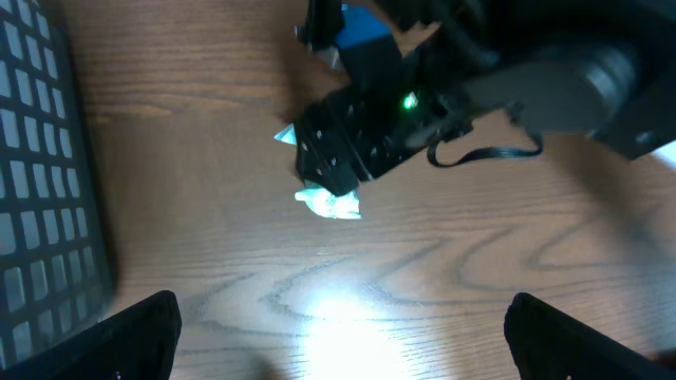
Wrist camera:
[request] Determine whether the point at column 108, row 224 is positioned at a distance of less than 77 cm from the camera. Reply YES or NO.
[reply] YES.
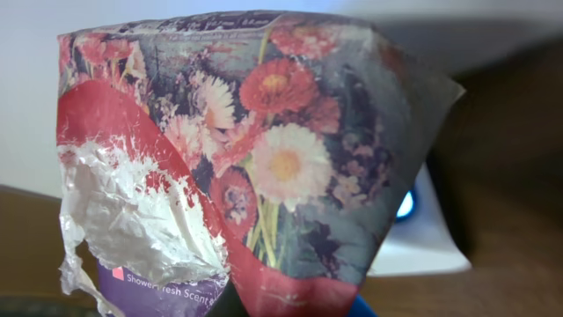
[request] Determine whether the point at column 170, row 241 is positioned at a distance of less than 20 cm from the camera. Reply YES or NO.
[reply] YES.
